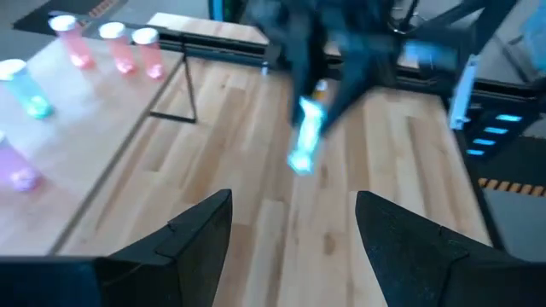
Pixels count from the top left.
<question>For the pink-red bottle located at (145, 35) to come early in a sideways sweep across the picture, which side should the sweep start on, right or left?</question>
<answer>left</answer>
<question>From the camera's point of view, which way should the gripper move to reach the pink bottle located at (113, 31), left or right?</question>
<answer>left</answer>
